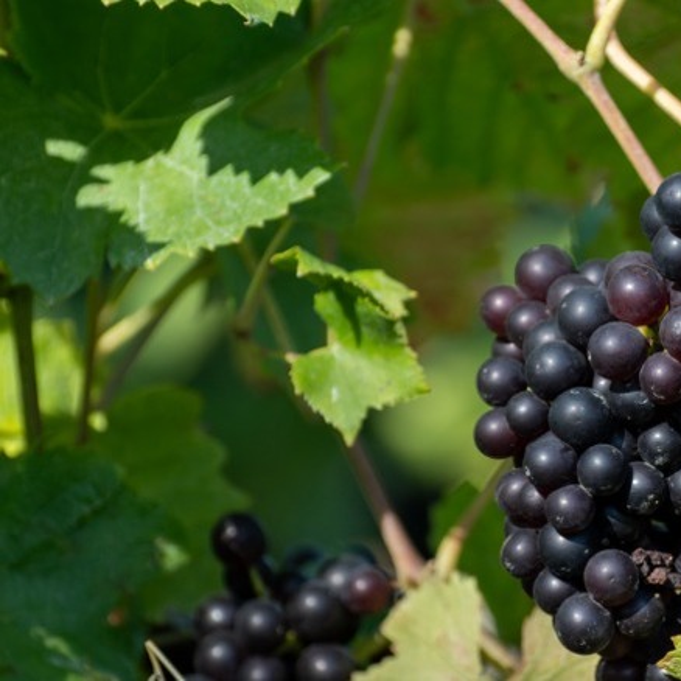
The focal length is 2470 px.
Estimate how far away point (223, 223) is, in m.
0.708
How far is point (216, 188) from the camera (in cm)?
71.9
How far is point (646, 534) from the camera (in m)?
0.621
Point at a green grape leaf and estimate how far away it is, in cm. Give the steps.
Position in the image: (195, 193)
Endpoints: (76, 196), (313, 193)
Size in pixels = √((313 − 76)² + (196 − 193)²) = 237 px
Physical size ≈ 6.9 cm
Distance = focal length × physical size ÷ size in pixels = 2470 × 6.9 ÷ 237 = 71.9 cm
